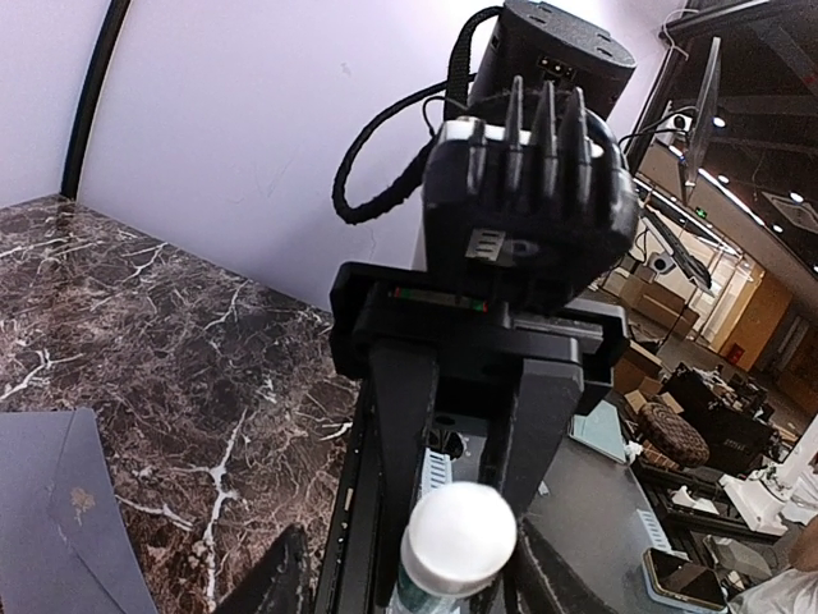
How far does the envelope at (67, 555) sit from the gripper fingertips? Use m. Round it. I'd put it at 0.29 meters.
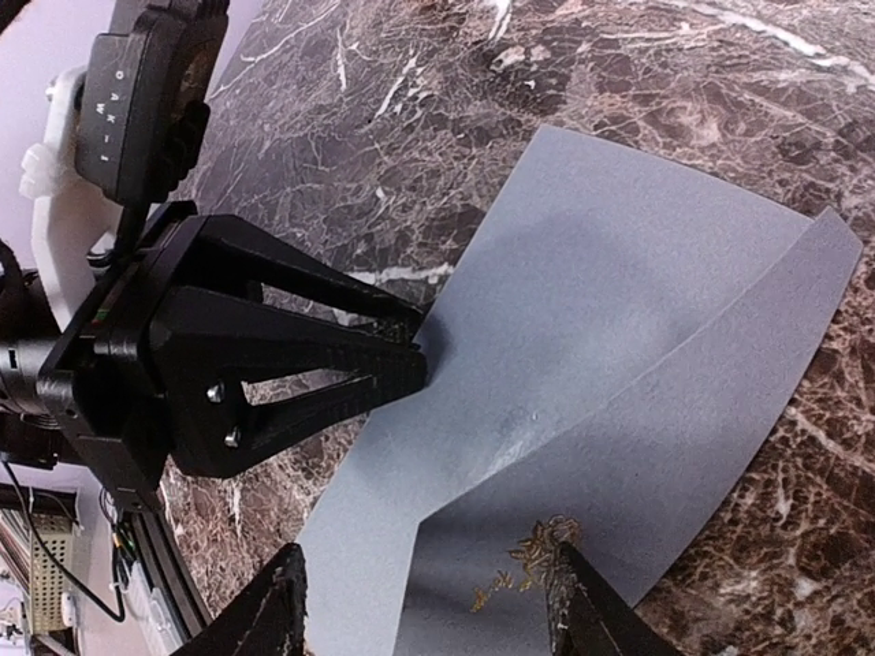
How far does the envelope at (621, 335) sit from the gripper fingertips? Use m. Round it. I'd put it at 0.07 meters.
